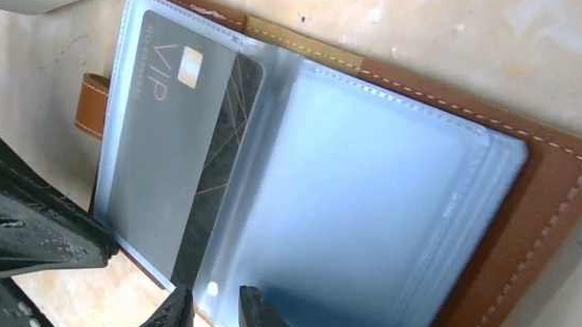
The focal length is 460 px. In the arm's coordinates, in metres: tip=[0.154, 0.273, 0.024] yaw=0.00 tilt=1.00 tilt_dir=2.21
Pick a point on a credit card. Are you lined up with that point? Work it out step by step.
Credit card: at (171, 160)
Where the gripper would land, going straight down: (233, 290)
Error right in the image ≈ -0.024 m
Error up in the image ≈ 0.043 m
Image right, in the arm's axes = (cos(yaw), sin(yaw)) = (cos(0.00), sin(0.00)) = (1.000, 0.000)
Image up, in the arm's axes = (-sin(yaw), cos(yaw)) = (0.000, 1.000)
Move = error right × image right + error up × image up = -0.024 × (1.000, 0.000) + 0.043 × (0.000, 1.000) = (-0.024, 0.043) m
New position = tip + move = (0.154, 0.273) + (-0.024, 0.043) = (0.130, 0.316) m
Length of the move = √((-0.024)² + 0.043²) = 0.049 m
Lined up (within 0.02 m)? 0.049 ≥ 0.02, so no
